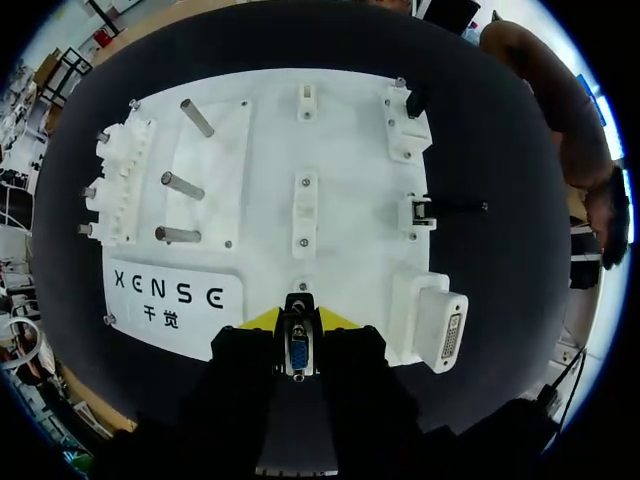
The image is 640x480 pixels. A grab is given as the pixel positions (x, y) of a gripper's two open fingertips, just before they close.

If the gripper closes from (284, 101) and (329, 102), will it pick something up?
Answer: Yes

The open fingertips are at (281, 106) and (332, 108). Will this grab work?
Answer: Yes

